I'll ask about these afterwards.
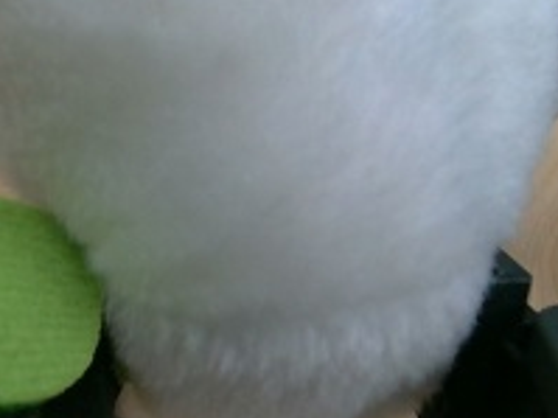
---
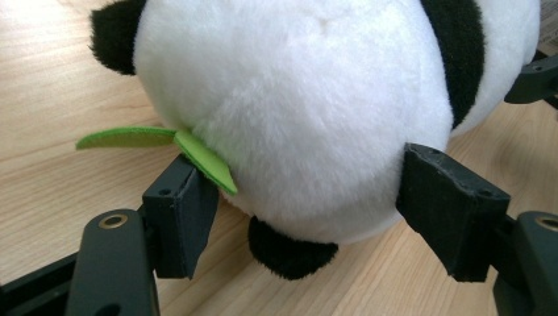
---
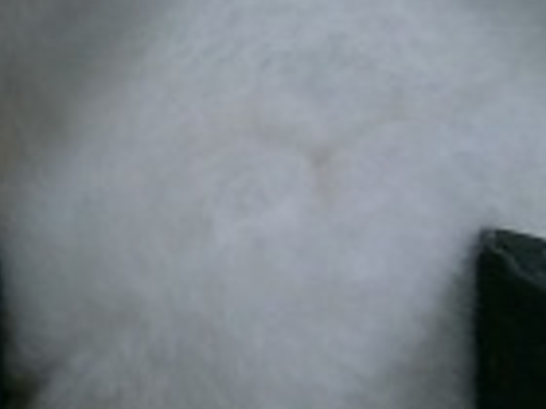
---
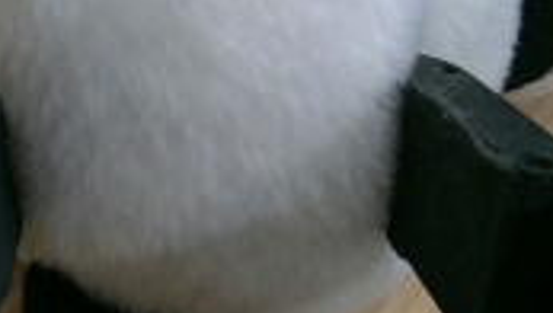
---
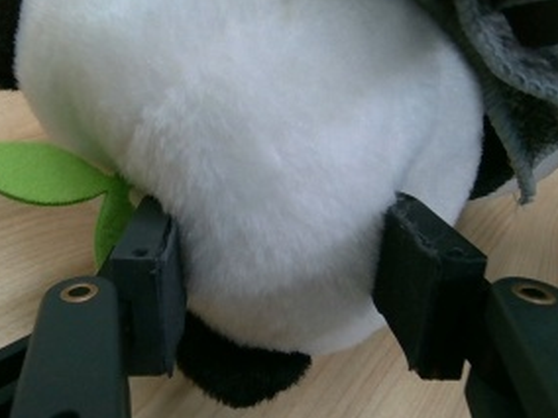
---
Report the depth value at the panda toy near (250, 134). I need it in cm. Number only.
7.9
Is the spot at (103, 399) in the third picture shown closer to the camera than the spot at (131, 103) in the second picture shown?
yes
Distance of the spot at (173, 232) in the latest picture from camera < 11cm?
yes
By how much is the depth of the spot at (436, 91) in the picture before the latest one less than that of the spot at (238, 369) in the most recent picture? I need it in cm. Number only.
2.9
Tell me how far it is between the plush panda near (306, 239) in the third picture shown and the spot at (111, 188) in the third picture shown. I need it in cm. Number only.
2.1
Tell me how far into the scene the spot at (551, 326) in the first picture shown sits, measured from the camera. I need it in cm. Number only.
7.7
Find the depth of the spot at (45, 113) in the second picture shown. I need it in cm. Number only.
14.7
